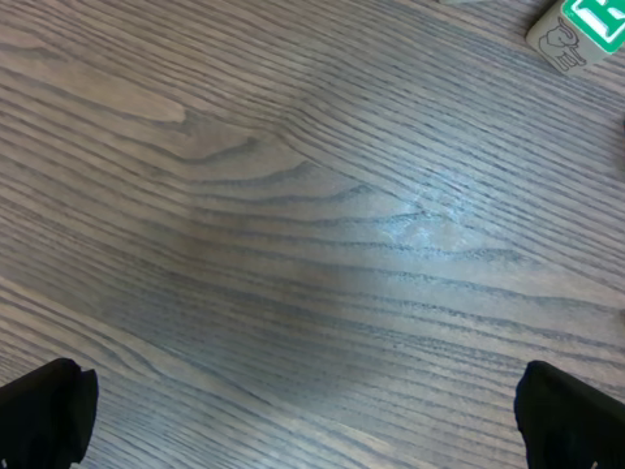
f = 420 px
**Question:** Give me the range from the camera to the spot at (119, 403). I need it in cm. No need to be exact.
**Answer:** 22

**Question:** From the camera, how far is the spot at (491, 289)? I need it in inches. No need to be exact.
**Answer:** 9

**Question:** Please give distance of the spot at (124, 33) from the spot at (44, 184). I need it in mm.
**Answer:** 90

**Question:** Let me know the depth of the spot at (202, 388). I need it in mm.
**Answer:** 222

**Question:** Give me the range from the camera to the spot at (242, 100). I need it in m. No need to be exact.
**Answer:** 0.22

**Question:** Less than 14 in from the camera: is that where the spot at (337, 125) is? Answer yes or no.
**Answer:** yes

